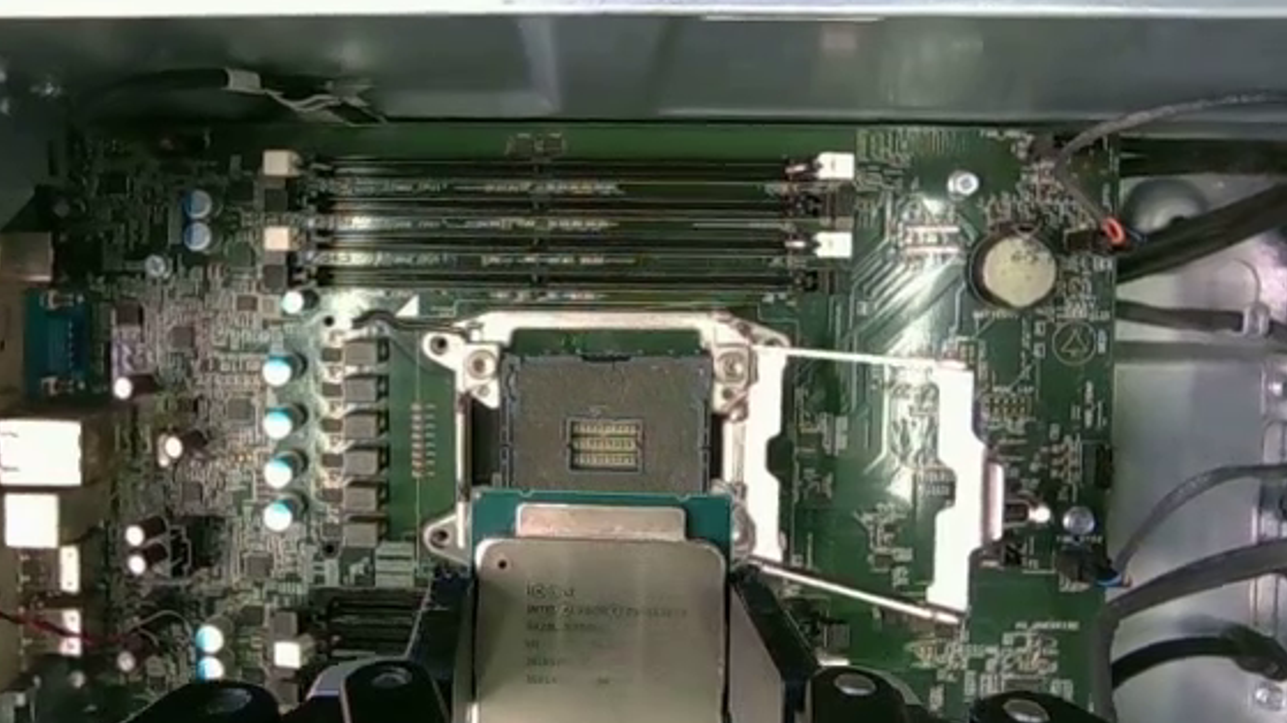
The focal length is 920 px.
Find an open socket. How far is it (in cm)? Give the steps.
Location: (604, 429)
Endpoints: (470, 415), (714, 415)
Apparent size = 714 − 470 = 244 px
Real size ≈ 6.9 cm
Depth = focal length × real size ÷ apparent size = 920 × 6.9 ÷ 244 = 26.0 cm
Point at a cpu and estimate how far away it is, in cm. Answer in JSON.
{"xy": [595, 650], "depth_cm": 15.2}
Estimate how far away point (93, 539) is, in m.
0.260
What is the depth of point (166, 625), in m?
0.268
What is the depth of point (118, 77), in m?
0.204
